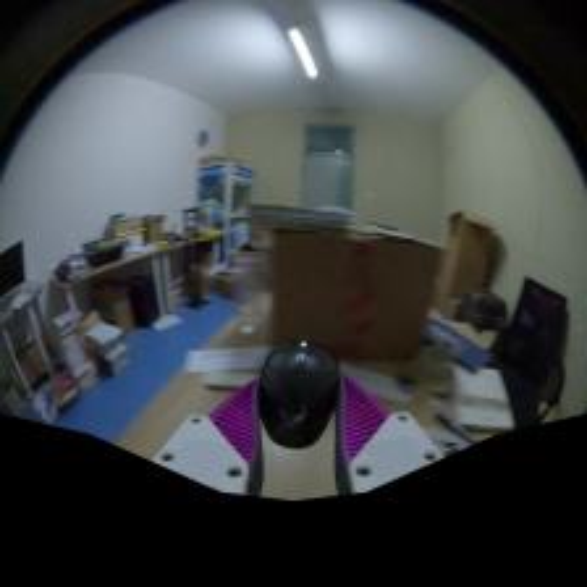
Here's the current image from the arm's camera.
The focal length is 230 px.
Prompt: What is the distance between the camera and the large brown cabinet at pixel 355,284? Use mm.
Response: approximately 501 millimeters

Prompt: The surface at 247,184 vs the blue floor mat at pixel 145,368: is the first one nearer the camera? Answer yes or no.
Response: no

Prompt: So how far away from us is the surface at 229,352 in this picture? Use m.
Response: approximately 0.580 meters

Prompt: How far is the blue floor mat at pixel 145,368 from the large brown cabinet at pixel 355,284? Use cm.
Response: approximately 168.6 centimeters

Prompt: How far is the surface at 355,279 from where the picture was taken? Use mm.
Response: approximately 498 millimeters

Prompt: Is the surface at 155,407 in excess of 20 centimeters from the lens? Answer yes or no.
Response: yes

